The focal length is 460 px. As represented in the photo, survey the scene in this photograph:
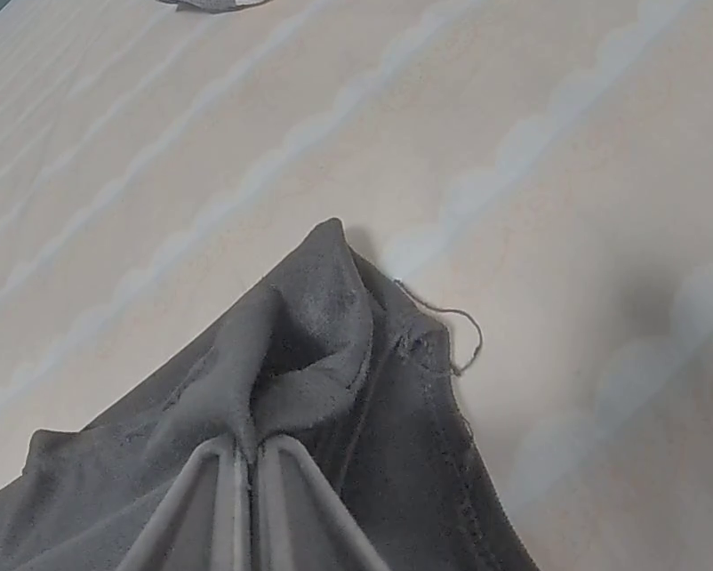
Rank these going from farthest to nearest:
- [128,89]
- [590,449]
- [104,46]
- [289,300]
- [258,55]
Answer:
[104,46]
[128,89]
[258,55]
[289,300]
[590,449]

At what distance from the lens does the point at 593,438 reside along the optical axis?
123 mm

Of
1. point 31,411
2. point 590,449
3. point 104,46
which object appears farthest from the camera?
point 104,46

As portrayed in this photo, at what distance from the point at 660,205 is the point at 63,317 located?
0.26m

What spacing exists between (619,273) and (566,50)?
0.09 metres

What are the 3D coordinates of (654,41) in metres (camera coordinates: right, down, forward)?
(0.120, -0.086, 0.153)

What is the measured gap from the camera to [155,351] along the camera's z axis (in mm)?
183

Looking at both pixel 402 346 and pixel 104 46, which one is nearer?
pixel 402 346

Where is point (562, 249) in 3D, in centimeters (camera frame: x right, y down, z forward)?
(6.4, -1.0, 14.4)

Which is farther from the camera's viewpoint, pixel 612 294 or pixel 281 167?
pixel 281 167

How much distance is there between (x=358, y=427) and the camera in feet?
0.42

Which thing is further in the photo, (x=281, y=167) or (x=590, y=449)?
(x=281, y=167)

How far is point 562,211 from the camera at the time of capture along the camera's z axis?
0.15 meters

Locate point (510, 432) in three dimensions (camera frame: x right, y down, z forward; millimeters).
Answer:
(44, 41, 131)

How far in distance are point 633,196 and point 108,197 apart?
0.25 meters

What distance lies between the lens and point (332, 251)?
0.486 ft

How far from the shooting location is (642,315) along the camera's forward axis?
0.13 m

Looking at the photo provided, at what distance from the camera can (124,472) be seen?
15.4cm

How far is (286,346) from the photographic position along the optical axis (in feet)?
0.46

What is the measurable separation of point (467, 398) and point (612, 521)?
52 millimetres

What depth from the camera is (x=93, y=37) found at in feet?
1.18

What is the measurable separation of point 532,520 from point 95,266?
220 mm

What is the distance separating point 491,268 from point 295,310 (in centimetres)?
6.3
